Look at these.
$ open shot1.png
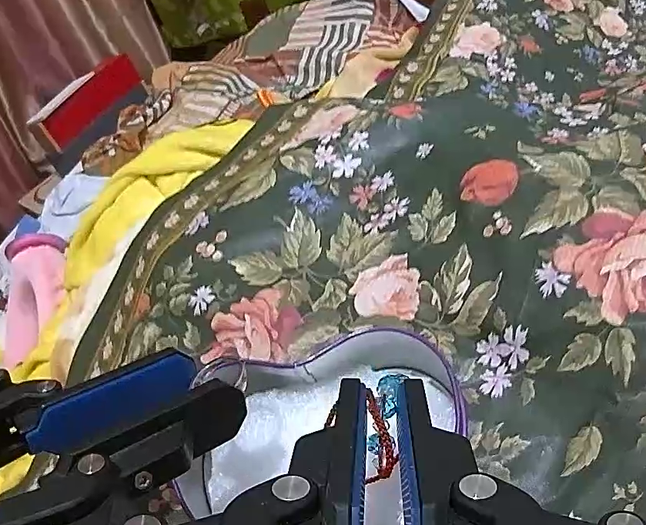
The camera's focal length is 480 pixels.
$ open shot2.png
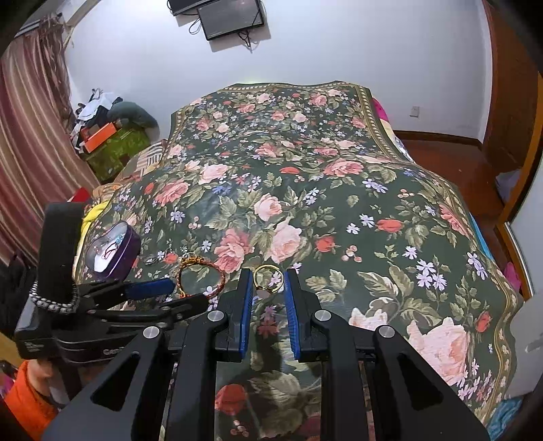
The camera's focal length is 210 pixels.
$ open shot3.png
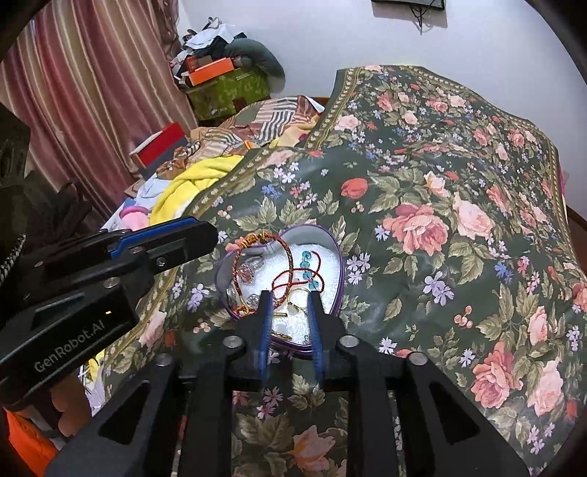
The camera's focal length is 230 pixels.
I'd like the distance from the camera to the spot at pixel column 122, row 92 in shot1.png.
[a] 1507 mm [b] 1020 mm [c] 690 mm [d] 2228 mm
b

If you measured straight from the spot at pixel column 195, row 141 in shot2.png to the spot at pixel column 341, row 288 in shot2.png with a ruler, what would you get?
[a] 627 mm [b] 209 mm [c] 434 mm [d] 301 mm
a

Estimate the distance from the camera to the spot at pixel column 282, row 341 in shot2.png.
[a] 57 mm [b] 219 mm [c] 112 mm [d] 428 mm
c

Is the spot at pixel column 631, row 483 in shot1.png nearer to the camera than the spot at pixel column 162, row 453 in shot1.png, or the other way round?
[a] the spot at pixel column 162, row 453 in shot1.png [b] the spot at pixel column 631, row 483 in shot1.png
a

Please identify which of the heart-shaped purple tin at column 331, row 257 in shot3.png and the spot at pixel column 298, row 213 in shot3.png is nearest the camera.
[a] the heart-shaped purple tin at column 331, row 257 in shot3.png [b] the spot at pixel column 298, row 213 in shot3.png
a

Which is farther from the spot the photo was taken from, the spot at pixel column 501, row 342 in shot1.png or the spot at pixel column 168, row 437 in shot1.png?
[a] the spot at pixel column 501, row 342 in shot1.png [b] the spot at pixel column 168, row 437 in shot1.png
a

